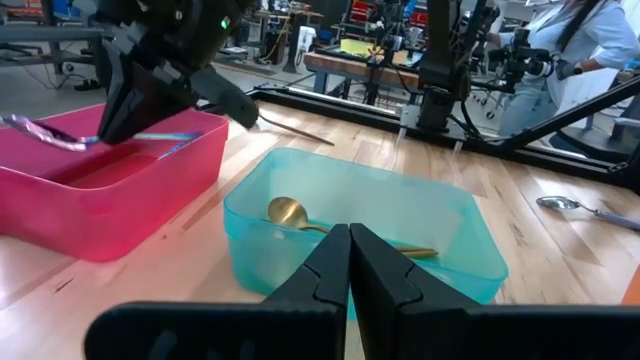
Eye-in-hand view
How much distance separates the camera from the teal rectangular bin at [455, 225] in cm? ~29.8 cm
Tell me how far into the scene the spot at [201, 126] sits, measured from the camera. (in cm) ~35.1 cm
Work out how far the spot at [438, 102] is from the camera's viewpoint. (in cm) ~61.2 cm
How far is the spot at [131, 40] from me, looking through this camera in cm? ~25.5 cm
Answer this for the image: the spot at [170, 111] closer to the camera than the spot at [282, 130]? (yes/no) yes
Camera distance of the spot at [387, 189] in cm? ~30.8 cm
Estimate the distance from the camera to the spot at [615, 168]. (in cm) ~58.6 cm
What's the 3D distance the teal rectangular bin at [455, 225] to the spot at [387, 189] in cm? ~7.0 cm
